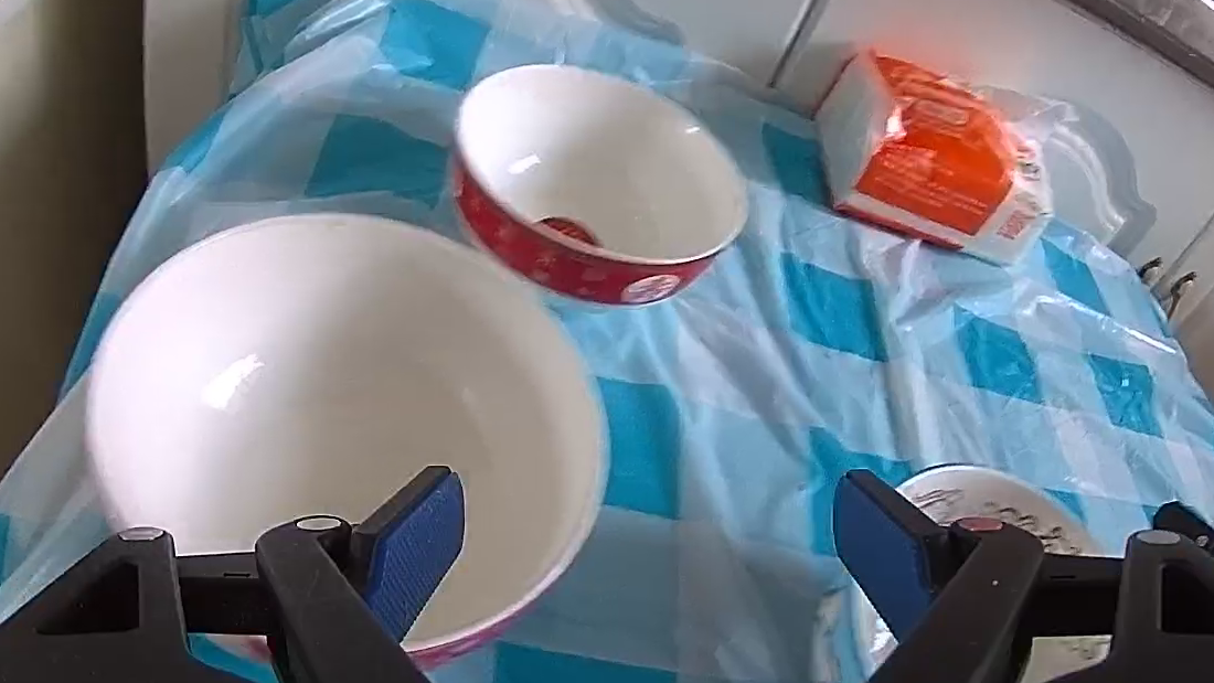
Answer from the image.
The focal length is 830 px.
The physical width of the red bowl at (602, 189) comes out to 11.3 cm.
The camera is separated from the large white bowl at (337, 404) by 22.2 cm.
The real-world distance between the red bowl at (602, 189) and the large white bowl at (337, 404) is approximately 15.8 cm.
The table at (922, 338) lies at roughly 39.8 cm from the camera.
